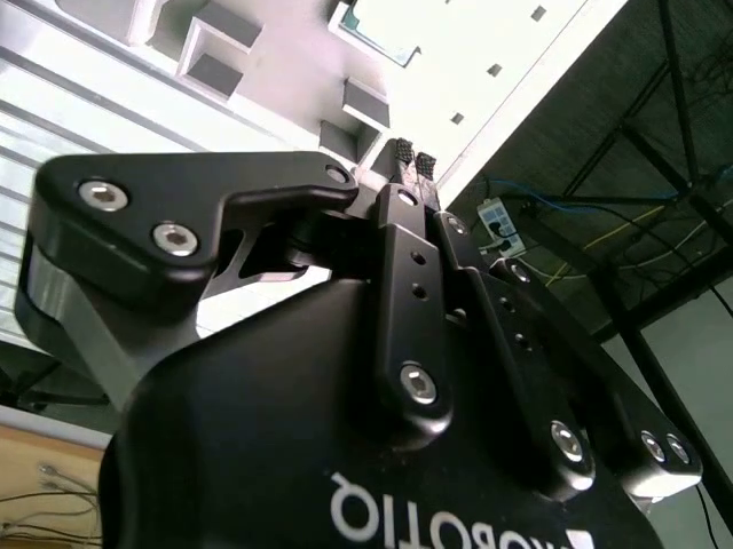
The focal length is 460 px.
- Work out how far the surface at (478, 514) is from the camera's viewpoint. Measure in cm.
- 6.7 centimetres
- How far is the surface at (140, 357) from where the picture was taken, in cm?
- 6.9 centimetres
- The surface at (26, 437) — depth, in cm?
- 90.1 centimetres
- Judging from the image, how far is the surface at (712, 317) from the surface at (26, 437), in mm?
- 1567 millimetres
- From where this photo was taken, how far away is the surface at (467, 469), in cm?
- 7.3 centimetres
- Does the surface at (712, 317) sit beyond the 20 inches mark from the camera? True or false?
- True
